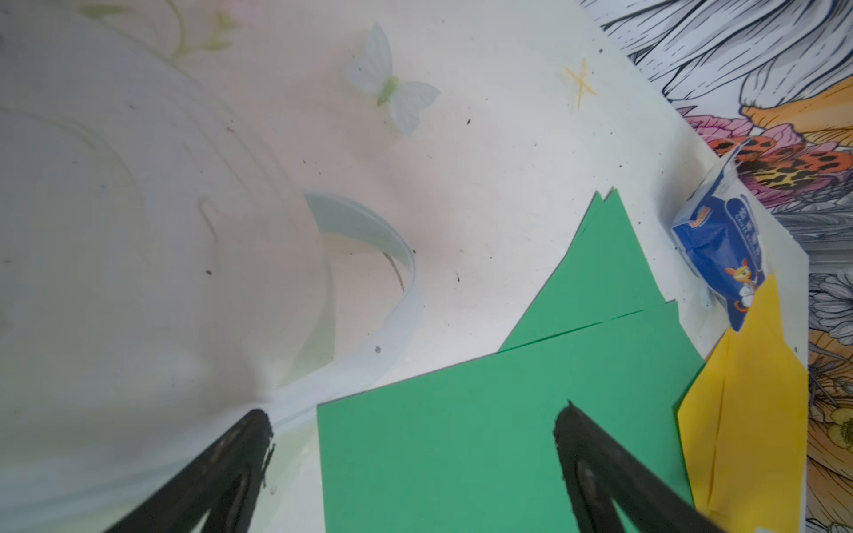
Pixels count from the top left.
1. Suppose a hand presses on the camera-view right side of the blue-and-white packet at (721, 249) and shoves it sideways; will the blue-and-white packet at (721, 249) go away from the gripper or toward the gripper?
toward the gripper
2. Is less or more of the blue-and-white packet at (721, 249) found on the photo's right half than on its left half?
more
